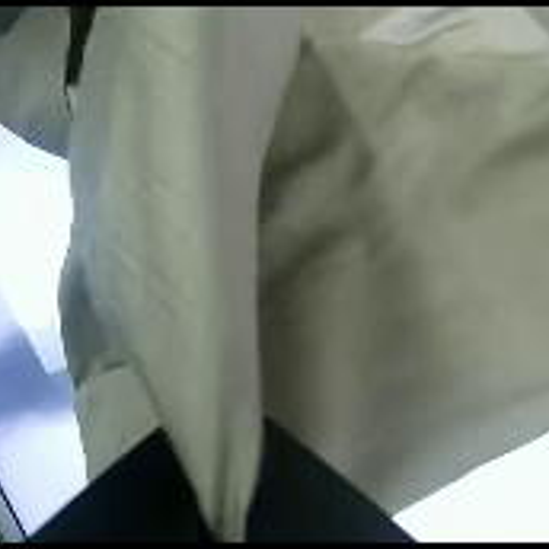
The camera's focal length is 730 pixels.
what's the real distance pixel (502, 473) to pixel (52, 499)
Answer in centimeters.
~25.3 centimetres
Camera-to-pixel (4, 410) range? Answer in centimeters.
Roughly 40.9 centimetres.
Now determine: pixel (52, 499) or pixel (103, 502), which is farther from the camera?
Pixel (52, 499), by depth.
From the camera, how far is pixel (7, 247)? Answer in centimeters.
Close to 42.8 centimetres.
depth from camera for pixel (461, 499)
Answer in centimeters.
About 41.3 centimetres from the camera.
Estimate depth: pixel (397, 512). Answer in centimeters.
The camera is 37.7 centimetres from pixel (397, 512).
